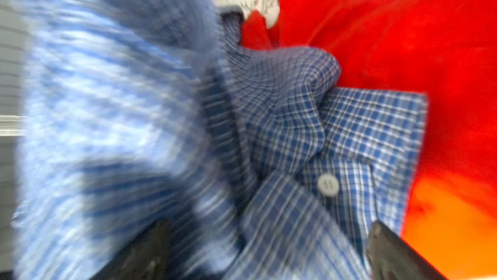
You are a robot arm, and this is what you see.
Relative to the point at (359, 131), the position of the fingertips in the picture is lower.
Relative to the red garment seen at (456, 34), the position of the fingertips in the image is lower.
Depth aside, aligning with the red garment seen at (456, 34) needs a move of 11 cm to the right and 7 cm up.
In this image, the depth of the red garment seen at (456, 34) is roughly 12 cm.
